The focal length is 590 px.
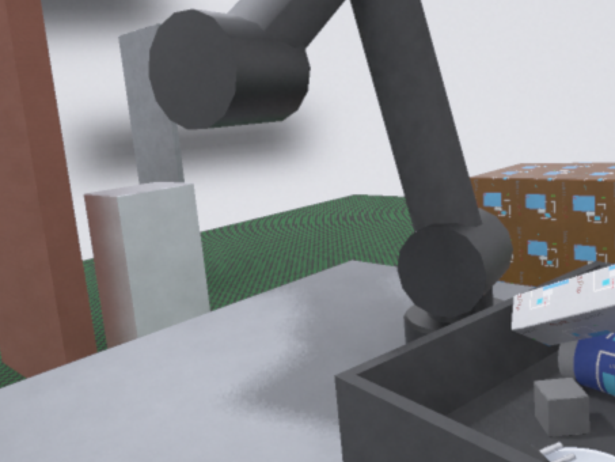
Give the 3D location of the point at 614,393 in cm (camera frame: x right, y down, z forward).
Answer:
(26.2, 13.9, 48.8)

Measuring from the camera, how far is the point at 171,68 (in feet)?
1.638

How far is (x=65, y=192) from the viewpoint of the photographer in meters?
2.112

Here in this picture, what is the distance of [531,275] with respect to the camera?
6.250ft

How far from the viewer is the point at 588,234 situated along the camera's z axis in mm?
1735

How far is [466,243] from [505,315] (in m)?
0.081

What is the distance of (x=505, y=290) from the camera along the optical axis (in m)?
0.816

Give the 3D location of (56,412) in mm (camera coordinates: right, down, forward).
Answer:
(-247, 179, 614)

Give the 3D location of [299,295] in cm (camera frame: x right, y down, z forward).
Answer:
(-1.1, 9.7, 89.8)

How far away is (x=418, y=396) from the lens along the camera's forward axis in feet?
1.593

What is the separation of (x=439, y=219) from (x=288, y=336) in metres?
0.253

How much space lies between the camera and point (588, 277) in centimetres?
45.8

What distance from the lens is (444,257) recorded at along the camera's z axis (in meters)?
0.596

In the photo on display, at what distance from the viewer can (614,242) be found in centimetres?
168.3

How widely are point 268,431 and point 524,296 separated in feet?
0.844
